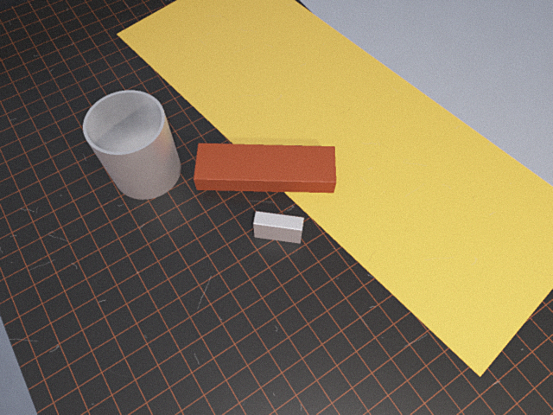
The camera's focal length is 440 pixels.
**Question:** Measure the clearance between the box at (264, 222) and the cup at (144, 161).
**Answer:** 11.5 cm

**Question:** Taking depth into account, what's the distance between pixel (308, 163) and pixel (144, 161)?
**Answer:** 18.6 cm

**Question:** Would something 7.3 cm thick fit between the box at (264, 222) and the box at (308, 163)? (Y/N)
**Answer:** N

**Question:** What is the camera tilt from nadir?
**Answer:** 27°

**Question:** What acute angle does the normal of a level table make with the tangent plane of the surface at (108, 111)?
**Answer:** 0°

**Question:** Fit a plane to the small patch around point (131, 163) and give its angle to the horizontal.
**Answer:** 90°

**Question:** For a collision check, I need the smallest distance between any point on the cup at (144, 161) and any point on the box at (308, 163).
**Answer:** 2.3 cm

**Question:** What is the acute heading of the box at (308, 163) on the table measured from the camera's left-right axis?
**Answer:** 1°

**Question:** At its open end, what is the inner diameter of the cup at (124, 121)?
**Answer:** 7.8 cm

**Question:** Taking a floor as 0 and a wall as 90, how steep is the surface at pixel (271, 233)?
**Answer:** 90°

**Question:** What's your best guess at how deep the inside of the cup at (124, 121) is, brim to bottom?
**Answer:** 9.2 cm

